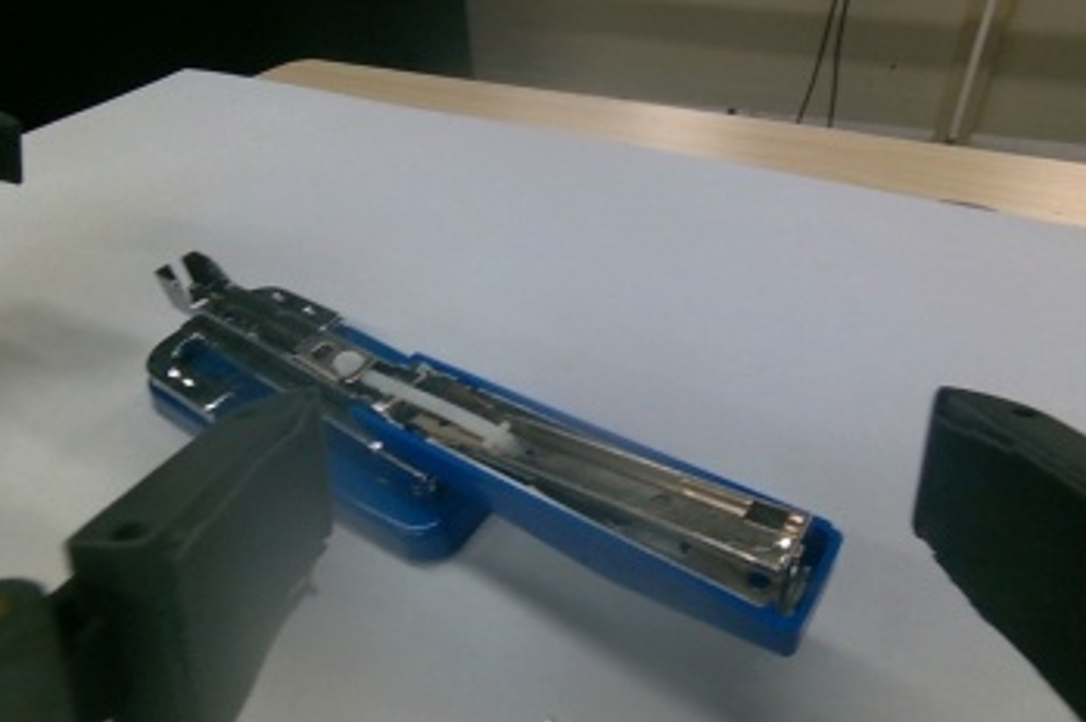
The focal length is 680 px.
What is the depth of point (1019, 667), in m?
0.136
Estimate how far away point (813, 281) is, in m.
0.238
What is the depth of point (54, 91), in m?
0.750
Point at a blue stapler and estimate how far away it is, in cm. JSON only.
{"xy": [449, 452], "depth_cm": 15.3}
